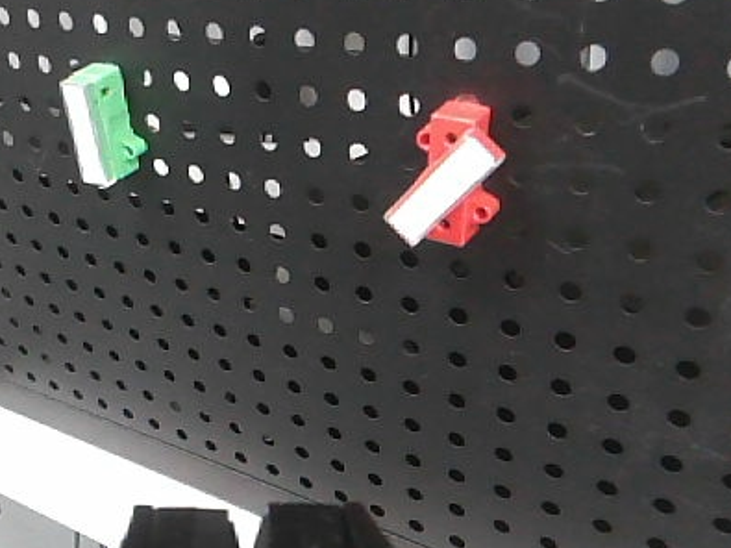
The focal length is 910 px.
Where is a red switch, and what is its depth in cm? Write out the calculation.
Position in the image: (445, 208)
Edges: (432, 238), (485, 106)
Size in the image = √((485 − 432)² + (238 − 106)²) = 142 px
True size ≈ 3.9 cm
Distance = focal length × true size ÷ size in the image = 910 × 3.9 ÷ 142 = 25.0 cm
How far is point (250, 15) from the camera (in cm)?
27.0
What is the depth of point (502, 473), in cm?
29.8
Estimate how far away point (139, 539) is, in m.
0.102
